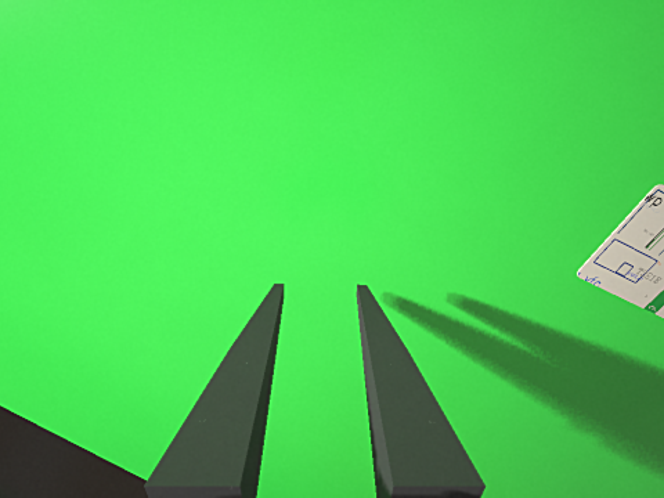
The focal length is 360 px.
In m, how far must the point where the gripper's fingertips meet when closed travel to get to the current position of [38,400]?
0.212

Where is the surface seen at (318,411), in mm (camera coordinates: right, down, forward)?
(-8, 105, 229)

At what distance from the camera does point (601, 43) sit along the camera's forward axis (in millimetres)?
138

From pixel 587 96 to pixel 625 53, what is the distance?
1.8 centimetres

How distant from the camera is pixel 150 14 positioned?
0.133 m

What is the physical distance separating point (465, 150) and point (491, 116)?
16 mm

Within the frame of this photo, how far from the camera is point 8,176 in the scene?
0.161 metres

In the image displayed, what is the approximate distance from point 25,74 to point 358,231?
15.2 cm

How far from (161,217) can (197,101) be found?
0.188ft

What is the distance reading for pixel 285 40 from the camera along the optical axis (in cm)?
13.7

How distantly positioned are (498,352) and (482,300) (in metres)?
0.039

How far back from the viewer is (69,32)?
136 millimetres

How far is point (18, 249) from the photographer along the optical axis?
6.99 inches

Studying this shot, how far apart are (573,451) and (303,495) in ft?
0.642

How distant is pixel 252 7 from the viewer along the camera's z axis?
13.2 centimetres

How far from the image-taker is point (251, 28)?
0.135 meters

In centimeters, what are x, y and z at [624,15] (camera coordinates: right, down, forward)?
(10.9, -8.7, 13.3)

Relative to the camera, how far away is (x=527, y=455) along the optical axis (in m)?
0.249

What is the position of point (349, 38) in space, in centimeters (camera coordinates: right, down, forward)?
(0.7, -8.1, 13.7)
